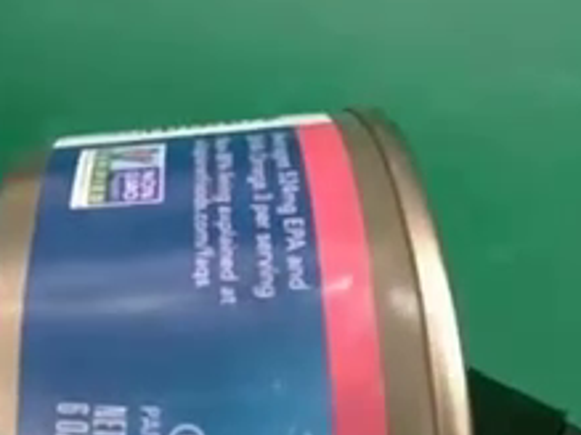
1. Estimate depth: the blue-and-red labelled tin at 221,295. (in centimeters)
8.1 centimeters
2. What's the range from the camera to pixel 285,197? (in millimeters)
88 millimeters
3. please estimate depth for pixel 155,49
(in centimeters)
20.9 centimeters
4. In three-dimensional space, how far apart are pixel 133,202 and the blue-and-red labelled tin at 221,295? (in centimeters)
1.4 centimeters
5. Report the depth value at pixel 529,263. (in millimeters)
218 millimeters
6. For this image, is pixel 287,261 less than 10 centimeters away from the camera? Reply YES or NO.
YES
